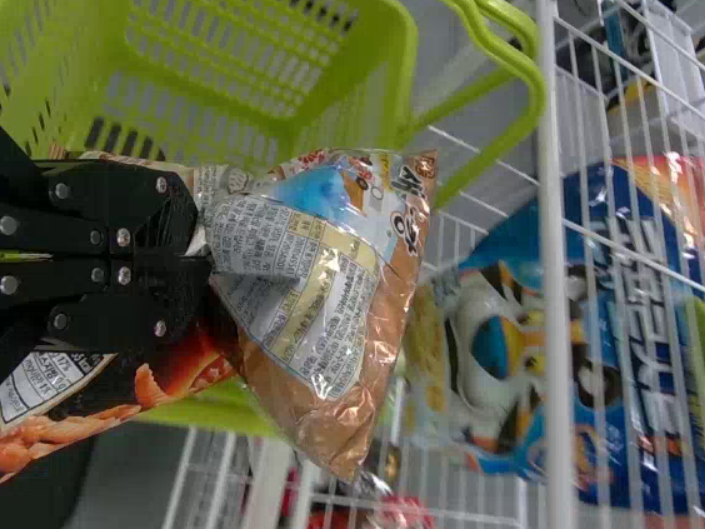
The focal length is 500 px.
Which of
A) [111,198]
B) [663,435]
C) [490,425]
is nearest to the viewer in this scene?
[111,198]

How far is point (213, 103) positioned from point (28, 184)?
0.423 m

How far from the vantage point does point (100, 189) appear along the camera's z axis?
4.97 inches

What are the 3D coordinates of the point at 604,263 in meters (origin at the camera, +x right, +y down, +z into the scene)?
(0.199, -0.001, 0.380)

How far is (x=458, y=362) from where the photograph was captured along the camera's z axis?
1.441 feet

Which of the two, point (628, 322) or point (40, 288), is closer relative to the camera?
point (40, 288)

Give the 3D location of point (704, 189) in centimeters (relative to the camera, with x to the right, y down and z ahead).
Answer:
(29.1, -6.2, 39.0)

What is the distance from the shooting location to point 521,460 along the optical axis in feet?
1.284

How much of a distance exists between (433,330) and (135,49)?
1.237 feet

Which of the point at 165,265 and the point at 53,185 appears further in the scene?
the point at 165,265

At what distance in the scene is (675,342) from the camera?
345mm

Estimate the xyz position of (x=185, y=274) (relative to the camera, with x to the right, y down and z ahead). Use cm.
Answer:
(-5.2, 0.3, 15.7)

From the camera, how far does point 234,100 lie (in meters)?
0.496

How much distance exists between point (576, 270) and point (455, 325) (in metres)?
0.117

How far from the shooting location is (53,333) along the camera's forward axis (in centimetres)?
11.4

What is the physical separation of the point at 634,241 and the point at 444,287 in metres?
0.173

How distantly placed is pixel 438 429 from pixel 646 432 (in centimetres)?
17.4

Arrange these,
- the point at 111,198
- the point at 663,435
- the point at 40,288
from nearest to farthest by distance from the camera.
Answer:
1. the point at 40,288
2. the point at 111,198
3. the point at 663,435

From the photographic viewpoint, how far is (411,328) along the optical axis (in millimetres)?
497

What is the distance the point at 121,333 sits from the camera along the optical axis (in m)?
0.133

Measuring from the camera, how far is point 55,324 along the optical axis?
0.372 ft

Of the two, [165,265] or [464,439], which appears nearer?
[165,265]

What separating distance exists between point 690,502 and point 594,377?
0.096 m
